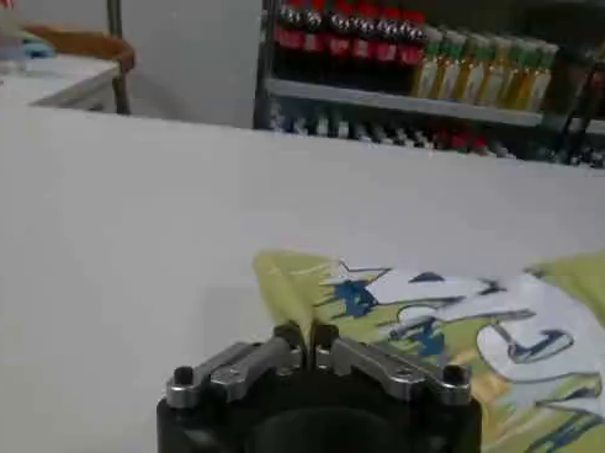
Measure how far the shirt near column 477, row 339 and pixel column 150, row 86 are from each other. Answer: 1.831 meters
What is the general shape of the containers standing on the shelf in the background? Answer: They are upright bottles that narrow toward the top.
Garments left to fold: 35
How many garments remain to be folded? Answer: There are 35 garments left to fold.
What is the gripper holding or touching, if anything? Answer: A piece of yellow-green fabric
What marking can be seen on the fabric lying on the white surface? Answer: A white and blue printed graphic
